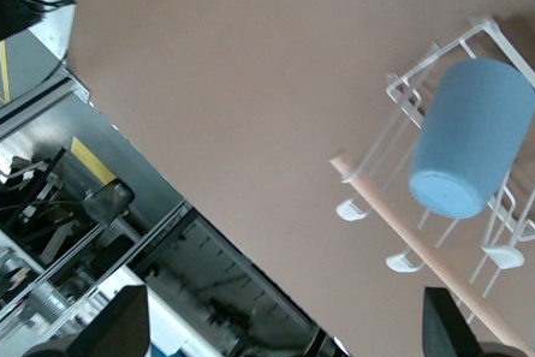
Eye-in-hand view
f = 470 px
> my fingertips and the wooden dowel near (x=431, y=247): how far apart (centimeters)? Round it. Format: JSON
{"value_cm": 21}
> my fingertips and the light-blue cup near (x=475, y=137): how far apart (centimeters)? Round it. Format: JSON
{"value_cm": 20}
